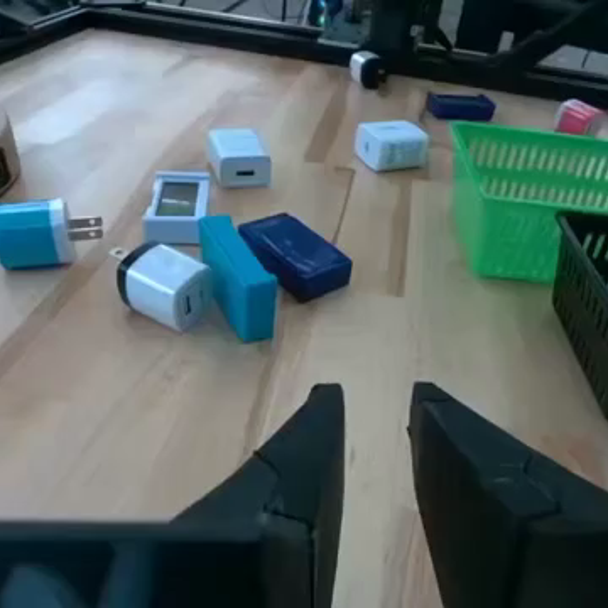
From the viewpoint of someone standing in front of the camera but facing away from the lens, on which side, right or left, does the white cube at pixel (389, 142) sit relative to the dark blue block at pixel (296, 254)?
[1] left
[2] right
2
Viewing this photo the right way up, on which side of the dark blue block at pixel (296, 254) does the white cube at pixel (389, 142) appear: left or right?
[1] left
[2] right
2
